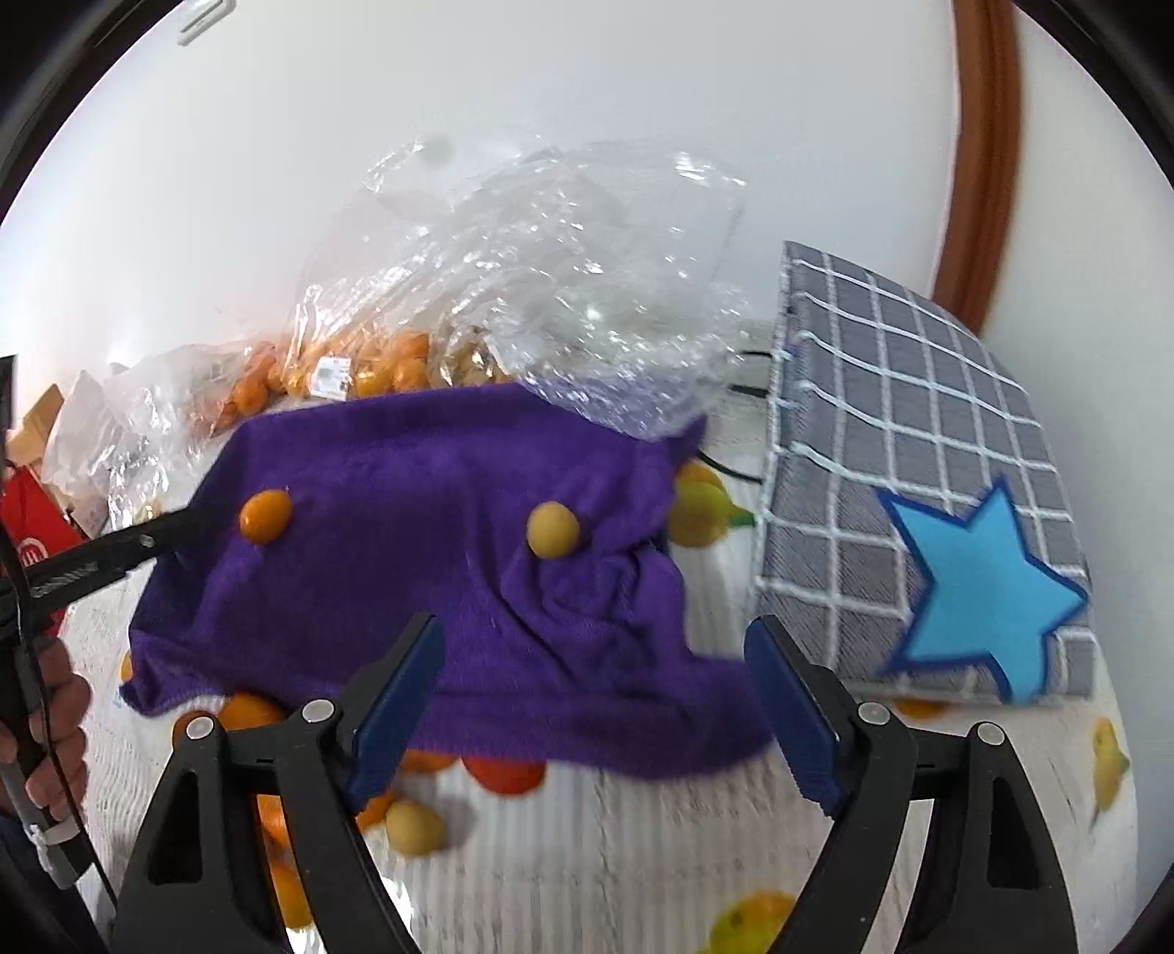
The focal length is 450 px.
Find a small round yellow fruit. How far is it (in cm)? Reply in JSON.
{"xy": [552, 528], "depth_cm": 22.1}
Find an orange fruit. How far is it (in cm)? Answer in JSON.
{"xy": [503, 776], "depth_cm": 16.4}
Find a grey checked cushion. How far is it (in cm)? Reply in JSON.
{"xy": [886, 392], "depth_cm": 25.2}
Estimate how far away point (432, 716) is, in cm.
15.1
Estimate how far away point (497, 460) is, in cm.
28.4
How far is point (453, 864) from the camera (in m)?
0.135
